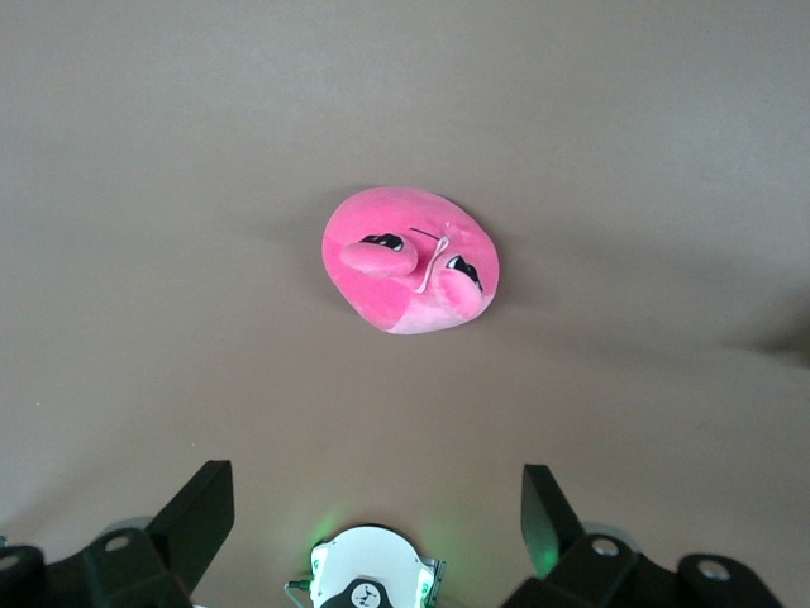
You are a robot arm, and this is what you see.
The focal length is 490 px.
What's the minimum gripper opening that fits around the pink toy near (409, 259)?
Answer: 0.181 meters
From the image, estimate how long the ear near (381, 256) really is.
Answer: 0.064 meters
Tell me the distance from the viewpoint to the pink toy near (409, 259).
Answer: 0.403 meters
